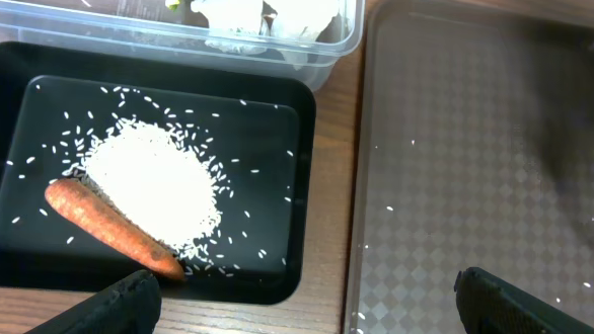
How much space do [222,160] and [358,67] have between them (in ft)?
0.548

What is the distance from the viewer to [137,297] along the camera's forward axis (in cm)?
8.6

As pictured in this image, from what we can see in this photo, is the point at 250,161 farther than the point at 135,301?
Yes

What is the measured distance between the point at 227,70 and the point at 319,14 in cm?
9.2

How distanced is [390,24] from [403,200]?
0.189m

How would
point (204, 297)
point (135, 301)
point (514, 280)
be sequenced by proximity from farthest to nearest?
point (514, 280) → point (204, 297) → point (135, 301)

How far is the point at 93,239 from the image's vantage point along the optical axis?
28.1 cm

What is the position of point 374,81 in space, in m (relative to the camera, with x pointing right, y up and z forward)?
(0.079, 0.088, 0.336)

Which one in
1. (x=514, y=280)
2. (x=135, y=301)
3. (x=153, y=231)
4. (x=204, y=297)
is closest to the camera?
(x=135, y=301)

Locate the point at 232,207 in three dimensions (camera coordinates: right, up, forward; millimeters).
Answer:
(-58, -37, 298)

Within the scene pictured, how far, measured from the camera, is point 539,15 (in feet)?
1.219

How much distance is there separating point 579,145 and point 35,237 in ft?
1.751

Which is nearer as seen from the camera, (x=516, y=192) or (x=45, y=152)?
(x=45, y=152)

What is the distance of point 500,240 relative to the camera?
315 mm

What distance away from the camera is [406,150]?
32.4 cm

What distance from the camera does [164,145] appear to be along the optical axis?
0.302 m

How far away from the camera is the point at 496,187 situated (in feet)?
1.067

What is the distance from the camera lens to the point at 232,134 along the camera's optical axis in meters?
0.311

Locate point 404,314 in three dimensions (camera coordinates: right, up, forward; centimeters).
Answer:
(9.8, -13.4, 29.5)

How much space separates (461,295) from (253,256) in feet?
0.739

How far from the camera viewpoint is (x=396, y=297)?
0.973 ft

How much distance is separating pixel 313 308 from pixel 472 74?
11.46 inches
